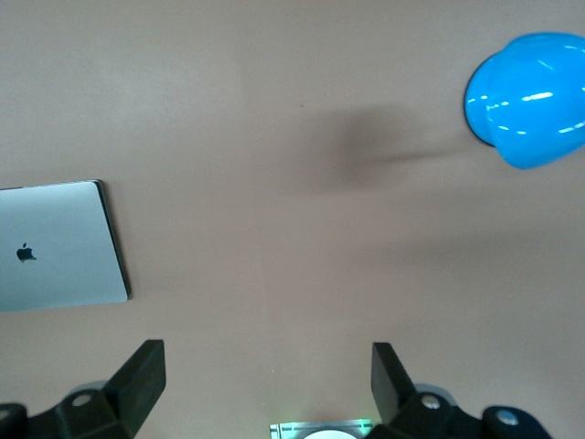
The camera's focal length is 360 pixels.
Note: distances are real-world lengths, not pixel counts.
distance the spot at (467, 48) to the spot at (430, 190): 20.8 cm
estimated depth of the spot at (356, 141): 53.7 cm
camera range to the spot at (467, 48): 50.0 cm
